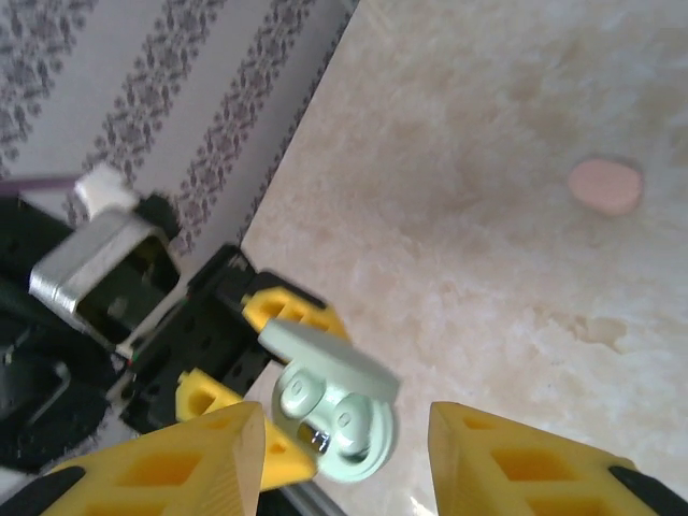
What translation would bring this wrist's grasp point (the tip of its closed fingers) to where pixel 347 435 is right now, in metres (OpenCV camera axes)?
(0.001, 0.031, 0.068)

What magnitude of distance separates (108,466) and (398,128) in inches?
21.92

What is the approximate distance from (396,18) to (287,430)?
2.127ft

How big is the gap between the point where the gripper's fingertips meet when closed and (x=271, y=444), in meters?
0.09

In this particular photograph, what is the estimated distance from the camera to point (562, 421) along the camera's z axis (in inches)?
13.96

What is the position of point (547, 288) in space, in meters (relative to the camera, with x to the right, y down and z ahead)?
(0.191, 0.024, 0.394)

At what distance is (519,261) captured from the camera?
16.44 inches

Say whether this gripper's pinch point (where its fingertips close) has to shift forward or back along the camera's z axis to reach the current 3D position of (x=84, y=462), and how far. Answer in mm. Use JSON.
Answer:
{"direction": "back", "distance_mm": 28}

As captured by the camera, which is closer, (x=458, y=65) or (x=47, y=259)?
(x=47, y=259)

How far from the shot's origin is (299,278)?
591mm

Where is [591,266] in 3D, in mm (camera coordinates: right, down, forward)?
(223, 3, 378)

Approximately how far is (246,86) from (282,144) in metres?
0.12

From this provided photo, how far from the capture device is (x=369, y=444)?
0.16 m

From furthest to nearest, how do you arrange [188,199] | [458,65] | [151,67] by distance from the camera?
[188,199], [151,67], [458,65]

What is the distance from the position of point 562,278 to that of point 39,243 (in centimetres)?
39.9

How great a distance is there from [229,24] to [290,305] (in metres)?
0.60

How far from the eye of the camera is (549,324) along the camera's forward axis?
38.4 cm

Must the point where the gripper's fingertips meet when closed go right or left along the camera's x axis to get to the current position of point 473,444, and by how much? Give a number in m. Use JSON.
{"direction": "right", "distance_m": 0.021}

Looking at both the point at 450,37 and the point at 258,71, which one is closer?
the point at 450,37

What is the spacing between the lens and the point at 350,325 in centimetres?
51.6

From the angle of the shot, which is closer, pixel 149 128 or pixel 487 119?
pixel 487 119

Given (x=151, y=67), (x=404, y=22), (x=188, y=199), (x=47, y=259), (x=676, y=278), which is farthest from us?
(x=188, y=199)

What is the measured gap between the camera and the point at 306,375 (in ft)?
0.57

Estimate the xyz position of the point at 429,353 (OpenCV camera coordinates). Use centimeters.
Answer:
(9.0, 9.5, 44.4)

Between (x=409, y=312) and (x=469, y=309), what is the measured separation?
0.226ft

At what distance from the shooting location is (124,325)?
0.551 feet

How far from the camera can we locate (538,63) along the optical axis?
472mm
